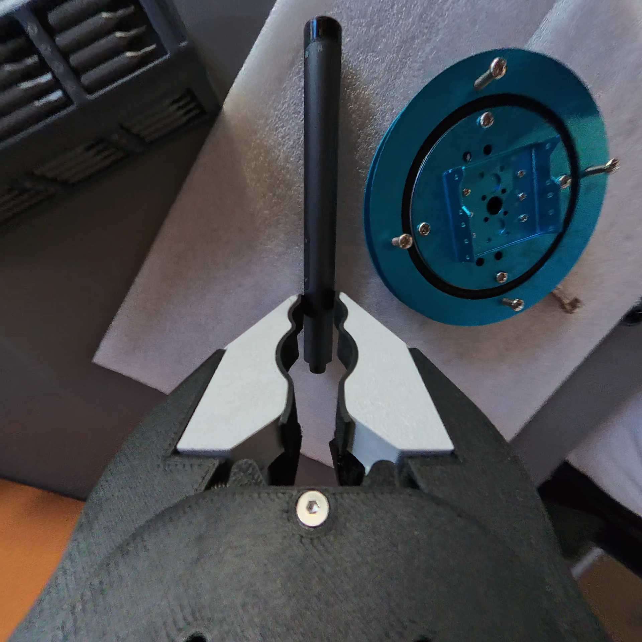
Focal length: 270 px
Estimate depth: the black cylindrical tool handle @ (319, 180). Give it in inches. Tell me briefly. Around 4.9 inches.
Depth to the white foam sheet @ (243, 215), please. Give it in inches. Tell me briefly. Estimated at 5.5 inches.
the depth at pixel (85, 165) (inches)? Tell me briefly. Estimated at 4.5 inches.
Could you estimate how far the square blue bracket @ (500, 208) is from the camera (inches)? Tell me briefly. I'd estimate 5.1 inches.
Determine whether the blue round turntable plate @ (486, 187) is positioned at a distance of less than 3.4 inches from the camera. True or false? false
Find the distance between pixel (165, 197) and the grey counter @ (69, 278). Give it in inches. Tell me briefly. Somewhere around 2.6 inches.
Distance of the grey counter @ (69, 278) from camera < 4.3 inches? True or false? false
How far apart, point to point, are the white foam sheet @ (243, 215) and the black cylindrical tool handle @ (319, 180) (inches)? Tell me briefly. About 1.7 inches.
